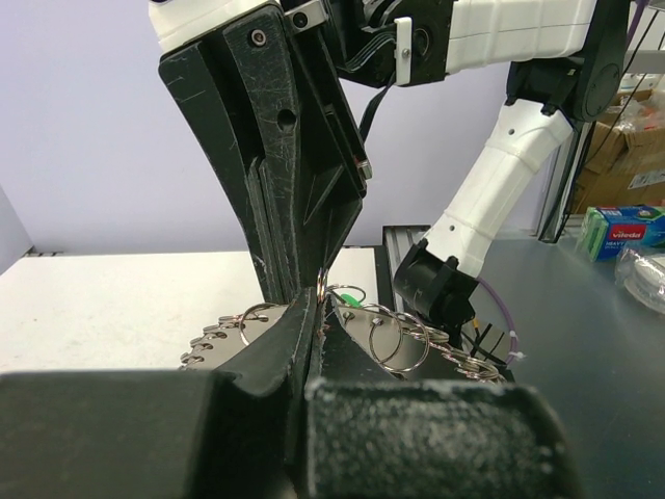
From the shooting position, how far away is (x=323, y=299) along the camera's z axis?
13.4cm

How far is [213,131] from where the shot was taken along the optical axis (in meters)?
0.177

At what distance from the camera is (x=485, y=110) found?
0.669 m

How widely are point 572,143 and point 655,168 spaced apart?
0.992 ft

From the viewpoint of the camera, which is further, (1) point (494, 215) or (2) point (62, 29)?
(2) point (62, 29)

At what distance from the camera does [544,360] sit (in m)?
0.529

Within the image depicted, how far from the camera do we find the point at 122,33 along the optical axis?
24.56 inches

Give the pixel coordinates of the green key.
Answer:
(354,301)

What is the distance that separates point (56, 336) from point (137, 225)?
27.5cm

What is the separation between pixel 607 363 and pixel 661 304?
5.37 inches

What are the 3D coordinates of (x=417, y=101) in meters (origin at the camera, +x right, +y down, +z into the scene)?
(0.142, -0.250, 0.665)

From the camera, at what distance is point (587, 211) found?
2.261 feet

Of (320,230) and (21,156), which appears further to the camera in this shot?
(21,156)

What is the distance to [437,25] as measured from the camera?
0.898 ft

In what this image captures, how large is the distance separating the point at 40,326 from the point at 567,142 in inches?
34.87

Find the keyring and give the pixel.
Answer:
[372, 350]

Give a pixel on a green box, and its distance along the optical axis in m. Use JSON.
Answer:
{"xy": [623, 229], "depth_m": 0.645}

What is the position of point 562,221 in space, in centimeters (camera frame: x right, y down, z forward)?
(41.7, -5.8, 72.7)

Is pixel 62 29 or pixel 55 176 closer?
pixel 62 29

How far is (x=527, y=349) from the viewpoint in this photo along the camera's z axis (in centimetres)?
54.4
